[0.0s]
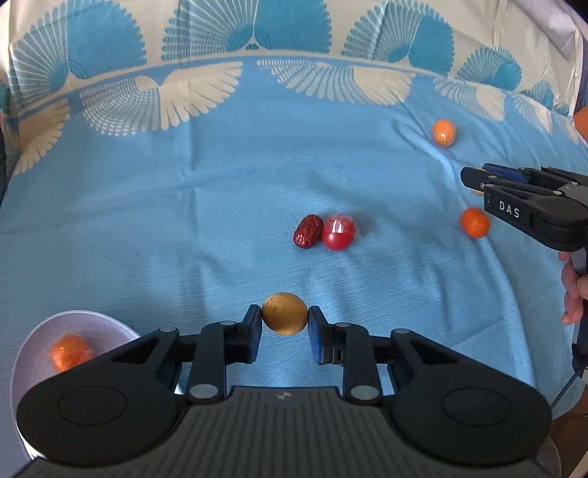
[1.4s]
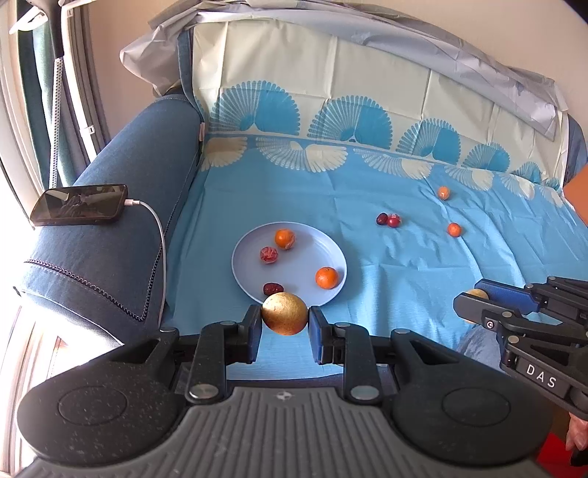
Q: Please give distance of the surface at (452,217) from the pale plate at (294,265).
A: Approximately 0.474 meters.
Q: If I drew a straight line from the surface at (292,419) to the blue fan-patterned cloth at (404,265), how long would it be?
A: Approximately 0.523 meters.
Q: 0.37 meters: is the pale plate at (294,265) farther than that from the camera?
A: Yes
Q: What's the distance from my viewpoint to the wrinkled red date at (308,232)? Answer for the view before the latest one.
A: Estimated at 0.240 meters.
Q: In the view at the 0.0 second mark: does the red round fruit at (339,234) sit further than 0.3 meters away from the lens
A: No
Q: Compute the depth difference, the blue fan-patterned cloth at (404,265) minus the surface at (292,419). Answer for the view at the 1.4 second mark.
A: The blue fan-patterned cloth at (404,265) is farther by 0.466 meters.
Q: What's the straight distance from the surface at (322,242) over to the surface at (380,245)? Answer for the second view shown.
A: Roughly 0.129 meters in a straight line.
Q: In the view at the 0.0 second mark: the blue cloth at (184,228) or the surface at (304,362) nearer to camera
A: The surface at (304,362) is closer.
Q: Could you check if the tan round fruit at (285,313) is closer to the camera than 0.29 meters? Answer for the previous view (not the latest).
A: Yes
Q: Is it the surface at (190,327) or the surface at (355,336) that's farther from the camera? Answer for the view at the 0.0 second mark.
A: That's the surface at (190,327).
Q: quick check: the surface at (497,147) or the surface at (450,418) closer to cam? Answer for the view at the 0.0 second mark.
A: The surface at (450,418) is the nearer one.
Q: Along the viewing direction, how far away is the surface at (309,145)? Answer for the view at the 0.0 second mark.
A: About 0.304 meters.
